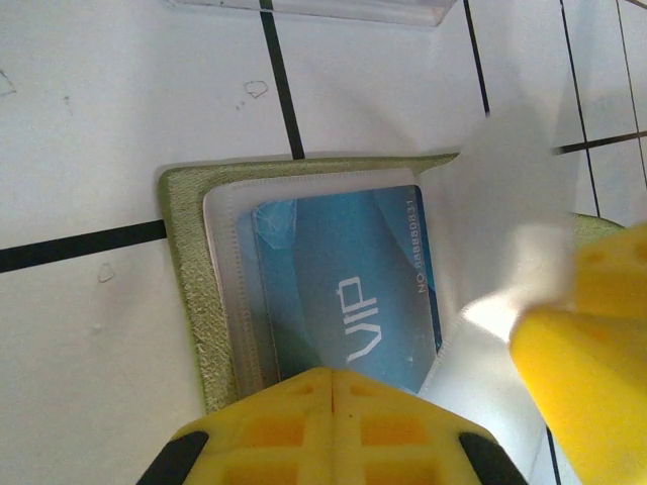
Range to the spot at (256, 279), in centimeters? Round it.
about 9 cm
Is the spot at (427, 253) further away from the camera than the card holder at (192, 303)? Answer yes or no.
yes
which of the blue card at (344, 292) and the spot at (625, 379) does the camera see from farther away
the blue card at (344, 292)
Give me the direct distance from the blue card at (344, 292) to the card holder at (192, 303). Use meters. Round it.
about 0.04 m
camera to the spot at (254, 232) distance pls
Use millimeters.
about 89 mm
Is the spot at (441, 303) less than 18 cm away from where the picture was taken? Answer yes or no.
yes
